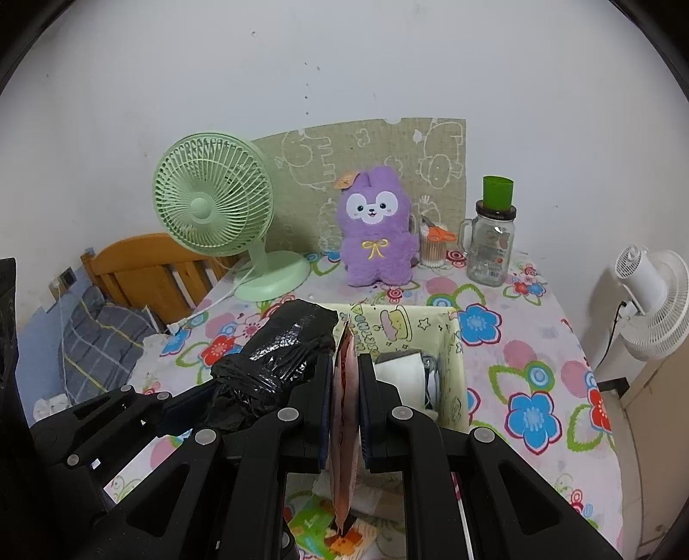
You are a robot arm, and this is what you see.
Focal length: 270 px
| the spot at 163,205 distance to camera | 0.347 metres. |
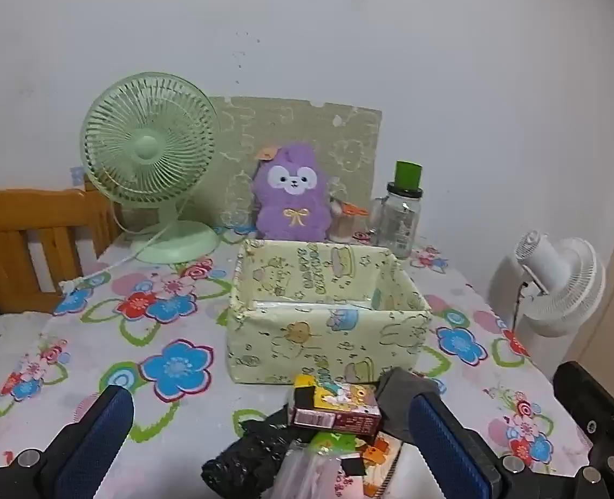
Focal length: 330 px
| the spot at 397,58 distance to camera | 0.619 metres. |
